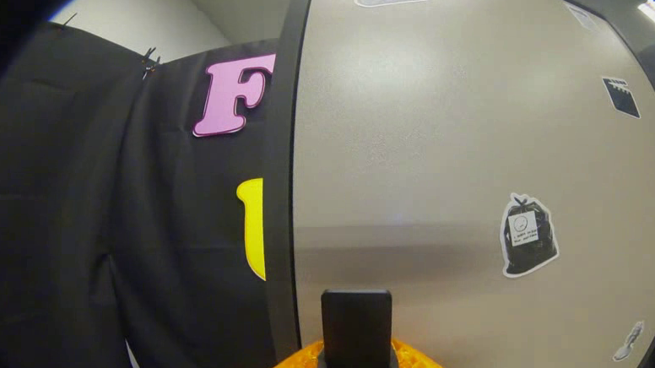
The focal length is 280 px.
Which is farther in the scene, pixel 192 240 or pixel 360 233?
pixel 192 240

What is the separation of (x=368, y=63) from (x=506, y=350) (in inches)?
8.54

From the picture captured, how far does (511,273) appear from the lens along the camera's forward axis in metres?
0.12

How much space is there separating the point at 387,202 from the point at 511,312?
0.349 feet

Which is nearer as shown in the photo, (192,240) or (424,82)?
(424,82)

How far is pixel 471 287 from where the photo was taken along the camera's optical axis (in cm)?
11.7

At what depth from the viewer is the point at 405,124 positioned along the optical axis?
135 millimetres

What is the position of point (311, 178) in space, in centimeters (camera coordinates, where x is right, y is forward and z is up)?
(-0.8, 13.7, 0.3)

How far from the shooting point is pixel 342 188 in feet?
0.44

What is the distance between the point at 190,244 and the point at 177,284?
0.504ft

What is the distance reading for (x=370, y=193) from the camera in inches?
5.16

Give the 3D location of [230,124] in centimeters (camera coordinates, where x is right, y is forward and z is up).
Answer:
(-27.8, 71.2, 19.9)

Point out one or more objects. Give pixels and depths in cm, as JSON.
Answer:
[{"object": "pale cabinet door", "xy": [460, 170], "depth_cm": 12.7}]

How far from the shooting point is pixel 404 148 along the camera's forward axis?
0.13m

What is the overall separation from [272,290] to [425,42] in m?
0.19

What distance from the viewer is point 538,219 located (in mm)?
117

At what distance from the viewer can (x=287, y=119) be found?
14.4 cm

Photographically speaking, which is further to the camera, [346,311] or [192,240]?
[192,240]
